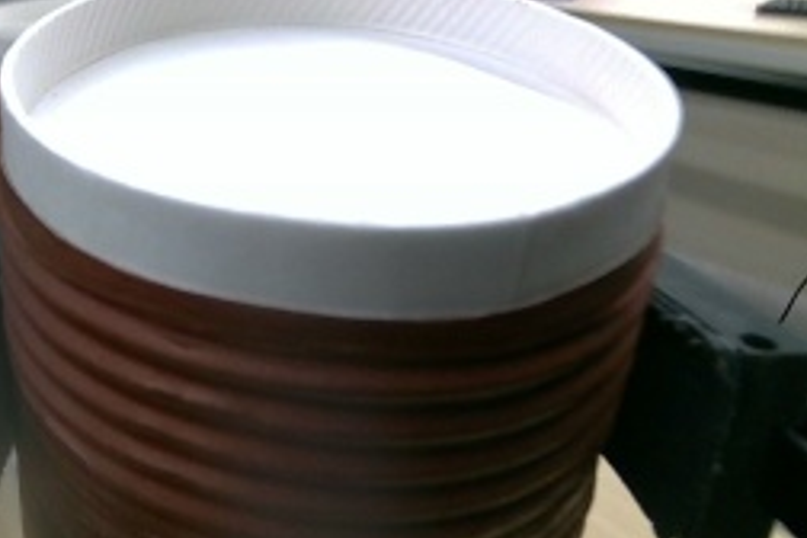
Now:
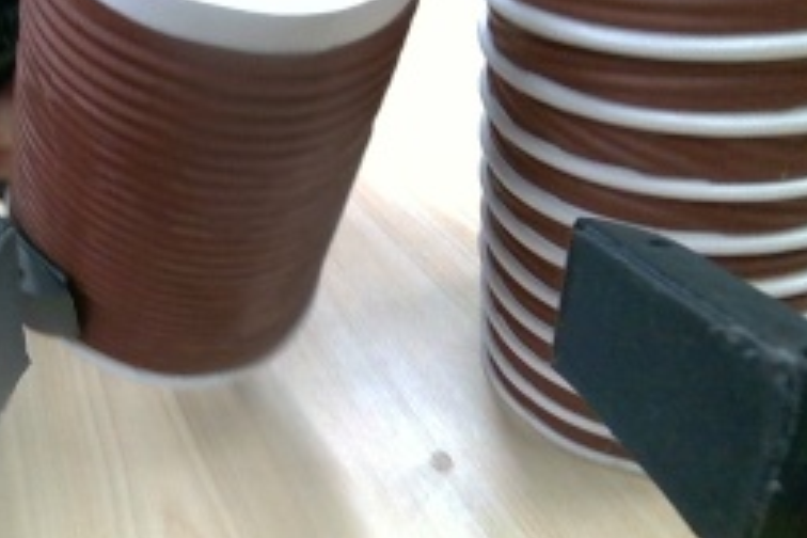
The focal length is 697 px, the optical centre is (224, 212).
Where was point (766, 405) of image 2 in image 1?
on the gripper
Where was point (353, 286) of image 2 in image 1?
out of view
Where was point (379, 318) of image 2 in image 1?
out of view
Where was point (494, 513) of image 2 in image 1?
out of view
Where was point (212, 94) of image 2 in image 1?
moved
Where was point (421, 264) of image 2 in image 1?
out of view
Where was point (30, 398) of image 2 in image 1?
out of view
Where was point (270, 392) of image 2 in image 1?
out of view
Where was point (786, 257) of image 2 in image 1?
out of view
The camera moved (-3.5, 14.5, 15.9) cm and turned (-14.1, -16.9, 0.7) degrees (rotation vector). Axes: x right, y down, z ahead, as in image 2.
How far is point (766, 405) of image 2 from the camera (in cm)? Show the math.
In image 1: it moves with the camera, so can't triangulate
Depth: about 6.5 cm
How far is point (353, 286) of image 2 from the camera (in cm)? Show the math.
In image 1: out of view, so can't triangulate
Depth: about 26.7 cm
